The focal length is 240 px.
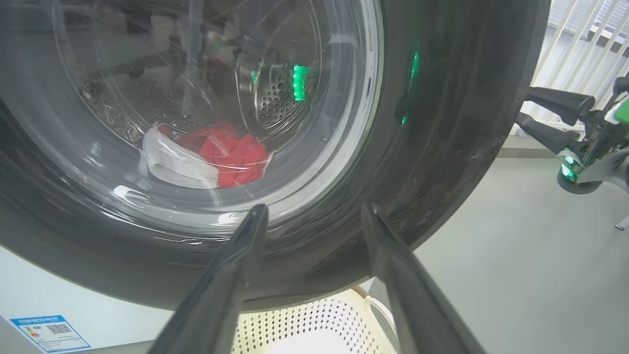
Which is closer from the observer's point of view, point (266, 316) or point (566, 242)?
point (266, 316)

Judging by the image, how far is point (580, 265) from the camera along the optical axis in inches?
28.24

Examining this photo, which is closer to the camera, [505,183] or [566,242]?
[566,242]

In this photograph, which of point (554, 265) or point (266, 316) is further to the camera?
point (554, 265)

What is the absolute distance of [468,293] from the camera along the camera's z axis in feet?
1.916

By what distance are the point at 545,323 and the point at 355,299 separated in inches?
20.19

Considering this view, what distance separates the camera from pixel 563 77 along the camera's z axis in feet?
4.732

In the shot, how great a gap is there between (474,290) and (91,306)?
769mm

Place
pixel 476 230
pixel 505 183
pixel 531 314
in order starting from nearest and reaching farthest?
pixel 531 314 → pixel 476 230 → pixel 505 183

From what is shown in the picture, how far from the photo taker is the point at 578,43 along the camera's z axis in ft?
4.342

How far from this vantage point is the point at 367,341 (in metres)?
0.394

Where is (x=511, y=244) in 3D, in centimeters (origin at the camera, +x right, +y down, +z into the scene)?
(64.6, 23.9, 76.9)

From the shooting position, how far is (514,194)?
3.455ft

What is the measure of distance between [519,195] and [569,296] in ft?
1.758

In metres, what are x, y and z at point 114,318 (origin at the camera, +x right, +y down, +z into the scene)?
(-0.290, 0.215, 0.338)

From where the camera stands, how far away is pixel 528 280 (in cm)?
64.4

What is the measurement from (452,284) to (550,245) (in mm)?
486

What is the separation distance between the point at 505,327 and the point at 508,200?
0.670m

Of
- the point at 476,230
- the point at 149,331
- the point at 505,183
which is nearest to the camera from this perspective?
the point at 149,331

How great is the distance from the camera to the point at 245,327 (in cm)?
38.6

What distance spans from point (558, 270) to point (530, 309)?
239mm

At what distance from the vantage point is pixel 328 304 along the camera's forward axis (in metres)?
0.432

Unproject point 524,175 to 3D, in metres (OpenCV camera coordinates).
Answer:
(1.092, 0.022, 1.220)
